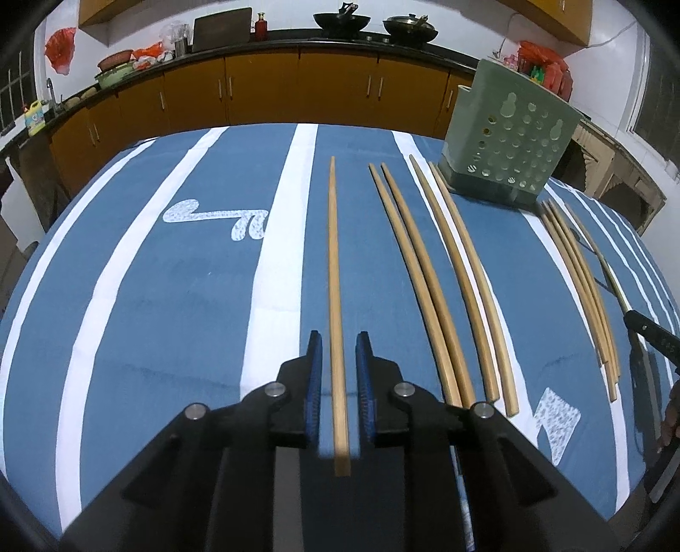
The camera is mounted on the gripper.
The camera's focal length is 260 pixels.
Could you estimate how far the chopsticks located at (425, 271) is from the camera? 167 mm
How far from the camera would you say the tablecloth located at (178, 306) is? 135 mm
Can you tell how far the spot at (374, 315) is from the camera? 145 mm
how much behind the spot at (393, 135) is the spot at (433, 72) 641 mm
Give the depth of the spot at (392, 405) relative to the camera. 74 mm
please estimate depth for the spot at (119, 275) 142 mm
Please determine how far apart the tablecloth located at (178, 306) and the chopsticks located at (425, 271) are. 158 mm
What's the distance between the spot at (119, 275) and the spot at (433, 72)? 1476 mm
